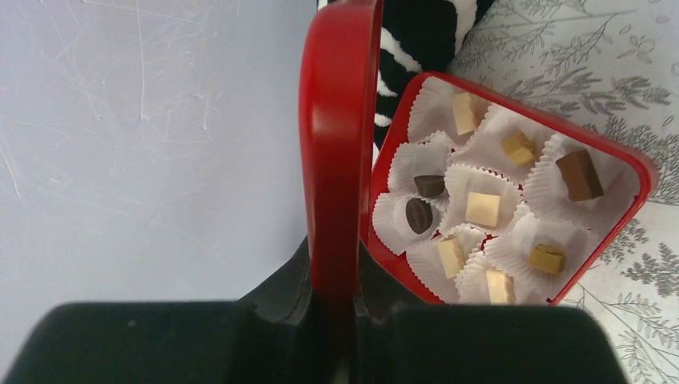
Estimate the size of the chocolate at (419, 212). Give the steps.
True size ≈ 3.6 cm
Edges: (419, 199), (419, 234)
Size in pixels = 234 − 199 = 35 px
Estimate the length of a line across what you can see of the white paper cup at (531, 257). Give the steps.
True size ≈ 5.8 cm
Edges: (516, 280), (557, 221)
Size in pixels = √((557 − 516)² + (280 − 221)²) = 72 px
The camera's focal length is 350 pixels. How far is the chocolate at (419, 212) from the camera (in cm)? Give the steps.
Depth = focal length × true size ÷ size in pixels = 350 × 3.6 ÷ 35 = 36.0 cm
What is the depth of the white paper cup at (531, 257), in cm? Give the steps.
Depth = focal length × true size ÷ size in pixels = 350 × 5.8 ÷ 72 = 28.2 cm
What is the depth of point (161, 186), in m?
0.383
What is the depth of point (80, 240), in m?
0.347
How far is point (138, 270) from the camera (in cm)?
39.8
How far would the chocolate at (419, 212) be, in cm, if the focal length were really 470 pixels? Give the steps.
Depth = focal length × true size ÷ size in pixels = 470 × 3.6 ÷ 35 = 48.3 cm
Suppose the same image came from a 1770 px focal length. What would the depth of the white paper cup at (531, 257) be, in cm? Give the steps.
Depth = focal length × true size ÷ size in pixels = 1770 × 5.8 ÷ 72 = 142.6 cm
